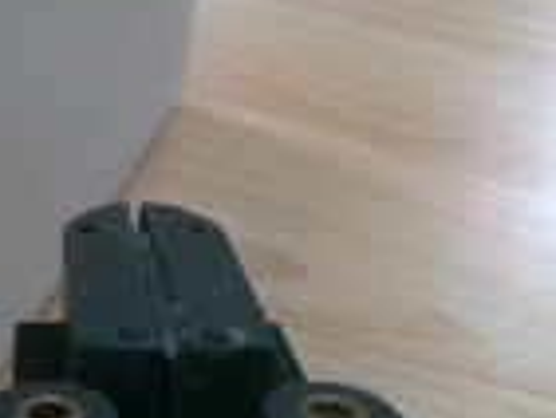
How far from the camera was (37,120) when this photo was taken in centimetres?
14.7

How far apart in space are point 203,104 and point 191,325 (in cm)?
16.6

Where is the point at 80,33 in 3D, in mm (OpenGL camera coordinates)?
(-37, 33, -158)

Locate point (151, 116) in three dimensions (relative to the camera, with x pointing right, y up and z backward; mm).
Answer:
(-32, 23, -215)

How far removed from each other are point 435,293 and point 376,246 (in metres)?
0.017

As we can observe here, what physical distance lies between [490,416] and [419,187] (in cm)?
6.5

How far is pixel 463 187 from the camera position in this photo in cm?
22.8

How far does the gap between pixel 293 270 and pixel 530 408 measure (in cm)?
5.4

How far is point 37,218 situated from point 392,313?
80mm

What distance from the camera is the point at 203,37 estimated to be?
0.264 m

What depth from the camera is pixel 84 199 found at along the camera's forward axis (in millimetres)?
188

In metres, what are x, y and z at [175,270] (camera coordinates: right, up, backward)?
(-0.011, -0.006, -0.091)

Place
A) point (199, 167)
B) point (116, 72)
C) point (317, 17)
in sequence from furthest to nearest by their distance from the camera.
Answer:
point (317, 17)
point (199, 167)
point (116, 72)

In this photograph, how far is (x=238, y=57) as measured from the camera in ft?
0.849

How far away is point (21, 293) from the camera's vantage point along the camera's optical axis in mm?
169

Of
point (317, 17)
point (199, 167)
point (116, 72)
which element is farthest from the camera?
point (317, 17)

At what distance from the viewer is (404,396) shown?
0.589 feet

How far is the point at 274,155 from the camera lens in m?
0.228

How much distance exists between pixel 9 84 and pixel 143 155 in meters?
0.094

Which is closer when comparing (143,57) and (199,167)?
(143,57)

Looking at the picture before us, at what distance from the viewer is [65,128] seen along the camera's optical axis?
16.4 cm
